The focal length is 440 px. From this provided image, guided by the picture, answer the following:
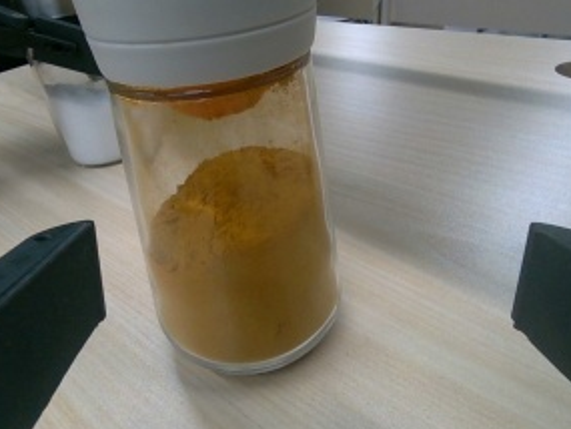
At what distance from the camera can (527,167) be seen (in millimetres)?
275

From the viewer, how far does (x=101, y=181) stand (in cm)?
30.0

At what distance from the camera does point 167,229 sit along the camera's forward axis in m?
0.136

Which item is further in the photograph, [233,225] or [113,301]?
[113,301]

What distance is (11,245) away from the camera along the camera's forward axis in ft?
0.802

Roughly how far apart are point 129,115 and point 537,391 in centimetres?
16.5

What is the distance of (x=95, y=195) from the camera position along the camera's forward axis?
0.286m

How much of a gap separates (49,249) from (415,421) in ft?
0.434

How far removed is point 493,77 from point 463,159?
158 mm

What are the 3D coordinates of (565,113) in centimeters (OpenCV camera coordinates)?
(20.9, -7.6, 33.0)

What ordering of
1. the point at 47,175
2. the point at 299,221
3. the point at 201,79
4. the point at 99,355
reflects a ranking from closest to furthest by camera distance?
the point at 201,79
the point at 299,221
the point at 99,355
the point at 47,175

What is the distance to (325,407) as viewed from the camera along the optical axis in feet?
0.515

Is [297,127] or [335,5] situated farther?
[335,5]

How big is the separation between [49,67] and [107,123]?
5.0cm

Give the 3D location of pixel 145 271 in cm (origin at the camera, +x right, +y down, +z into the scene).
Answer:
(-7.2, 2.9, 22.1)

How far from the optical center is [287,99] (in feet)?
0.401

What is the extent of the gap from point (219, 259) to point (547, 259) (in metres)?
0.089

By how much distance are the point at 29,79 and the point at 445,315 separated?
0.542 m

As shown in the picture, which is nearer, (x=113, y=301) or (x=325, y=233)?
(x=325, y=233)

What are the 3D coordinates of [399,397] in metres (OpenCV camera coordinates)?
(0.041, 0.066, 0.159)

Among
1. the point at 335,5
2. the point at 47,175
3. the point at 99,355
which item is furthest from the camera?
the point at 335,5

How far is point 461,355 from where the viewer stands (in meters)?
0.171

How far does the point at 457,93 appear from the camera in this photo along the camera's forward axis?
1.233ft
